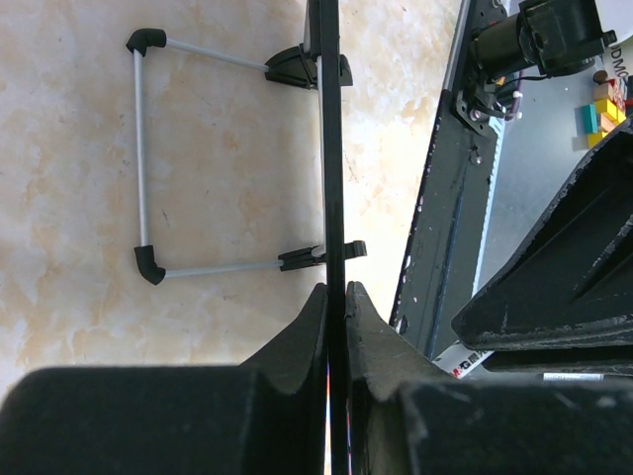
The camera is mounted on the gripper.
Let me know the depth of point x=391, y=84. Answer in a sentence. -> It's 16.7 inches away.
What's the camera depth reading for point x=98, y=303? Tell me briefly. -> Somewhere near 10.0 inches.
Point x=338, y=330 — depth? Tell me briefly. -> Close to 3.9 inches.
Along the viewing direction, how far away is point x=324, y=302? Tell me briefly. -> 4.7 inches.
